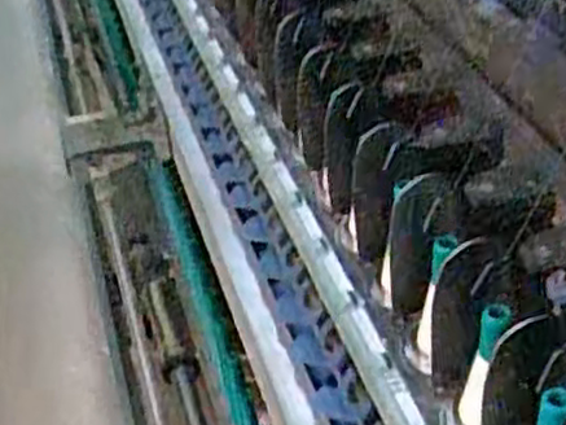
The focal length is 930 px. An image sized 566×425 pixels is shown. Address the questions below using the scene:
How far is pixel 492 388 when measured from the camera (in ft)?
1.842

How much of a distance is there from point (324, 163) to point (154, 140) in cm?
83.0

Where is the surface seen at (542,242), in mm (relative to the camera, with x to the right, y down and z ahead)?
(149, 18, 535)

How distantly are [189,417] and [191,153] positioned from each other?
504 mm

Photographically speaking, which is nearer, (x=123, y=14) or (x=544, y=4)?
(x=544, y=4)

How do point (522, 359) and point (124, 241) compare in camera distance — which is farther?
point (124, 241)

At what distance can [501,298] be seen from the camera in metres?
0.548

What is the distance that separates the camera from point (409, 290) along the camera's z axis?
67.4cm

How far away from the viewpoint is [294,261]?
3.451 feet

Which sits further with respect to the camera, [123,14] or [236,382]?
[123,14]

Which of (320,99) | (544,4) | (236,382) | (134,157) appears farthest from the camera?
(134,157)

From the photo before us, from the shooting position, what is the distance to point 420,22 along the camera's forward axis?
0.742 meters

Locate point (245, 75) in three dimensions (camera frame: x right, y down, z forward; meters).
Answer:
(-0.042, -0.152, 1.035)

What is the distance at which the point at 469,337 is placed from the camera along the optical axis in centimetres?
58.3

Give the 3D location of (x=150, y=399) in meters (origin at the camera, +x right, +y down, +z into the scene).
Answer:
(-0.254, 0.360, 1.784)

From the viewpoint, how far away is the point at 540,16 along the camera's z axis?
0.553 metres

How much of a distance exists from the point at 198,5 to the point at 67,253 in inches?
37.47

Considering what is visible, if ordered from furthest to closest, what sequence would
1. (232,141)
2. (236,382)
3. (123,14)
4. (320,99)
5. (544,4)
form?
(123,14) > (236,382) > (232,141) > (320,99) > (544,4)

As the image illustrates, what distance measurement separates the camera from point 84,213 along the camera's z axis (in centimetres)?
185.4

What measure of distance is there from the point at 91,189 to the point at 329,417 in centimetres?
100.3

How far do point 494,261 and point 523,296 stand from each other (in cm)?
3.0

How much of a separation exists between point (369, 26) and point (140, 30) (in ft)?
4.963

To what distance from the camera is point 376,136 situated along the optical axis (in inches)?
28.94
